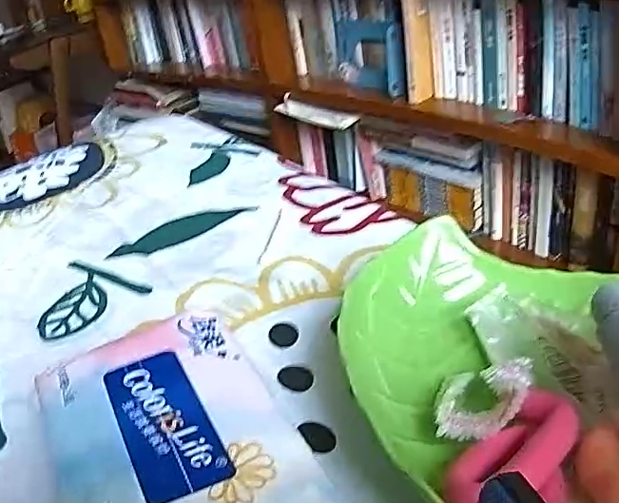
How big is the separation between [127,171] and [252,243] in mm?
194

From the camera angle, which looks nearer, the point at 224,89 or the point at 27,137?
the point at 224,89

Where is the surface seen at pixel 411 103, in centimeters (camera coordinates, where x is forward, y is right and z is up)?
(100.7, 18.3, 26.3)

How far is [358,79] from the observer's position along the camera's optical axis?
44.68 inches

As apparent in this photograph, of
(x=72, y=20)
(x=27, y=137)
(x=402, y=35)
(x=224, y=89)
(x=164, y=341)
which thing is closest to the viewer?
(x=164, y=341)

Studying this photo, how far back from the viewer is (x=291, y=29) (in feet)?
3.968

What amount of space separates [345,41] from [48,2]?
1.560m

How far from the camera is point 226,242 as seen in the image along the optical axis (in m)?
0.397

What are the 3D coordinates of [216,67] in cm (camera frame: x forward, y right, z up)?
(148.8, -23.6, 49.2)

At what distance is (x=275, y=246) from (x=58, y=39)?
1.647 m

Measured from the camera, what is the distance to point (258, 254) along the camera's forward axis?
38.3cm

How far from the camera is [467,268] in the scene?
11.84 inches

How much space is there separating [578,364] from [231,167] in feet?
1.149

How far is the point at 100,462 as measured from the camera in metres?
0.184

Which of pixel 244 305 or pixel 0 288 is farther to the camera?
pixel 0 288

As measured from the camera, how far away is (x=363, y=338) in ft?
0.814

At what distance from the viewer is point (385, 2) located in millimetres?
1008

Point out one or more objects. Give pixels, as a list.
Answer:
- small frilly white hair tie [479, 403]
